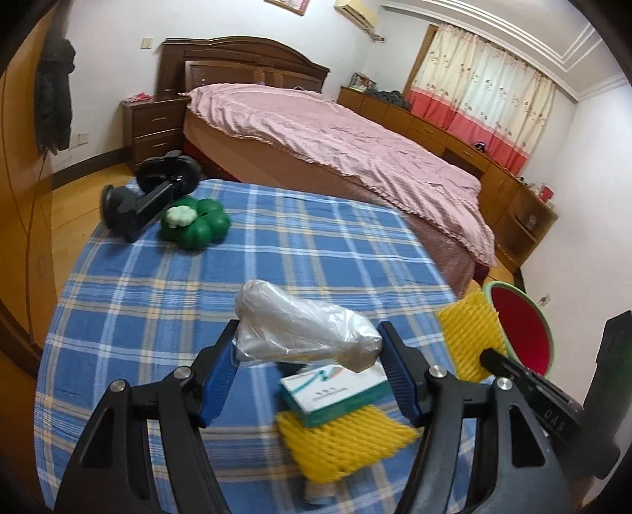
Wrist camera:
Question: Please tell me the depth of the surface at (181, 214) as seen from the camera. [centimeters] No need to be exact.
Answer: about 26 cm

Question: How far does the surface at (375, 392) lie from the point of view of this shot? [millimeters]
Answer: about 169 mm

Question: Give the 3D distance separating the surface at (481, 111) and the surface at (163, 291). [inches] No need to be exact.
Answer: about 144 in

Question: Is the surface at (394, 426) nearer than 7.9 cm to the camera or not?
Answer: no

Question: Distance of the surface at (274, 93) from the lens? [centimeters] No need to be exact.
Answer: about 166 cm

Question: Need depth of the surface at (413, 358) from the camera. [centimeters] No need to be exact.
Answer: about 9 cm

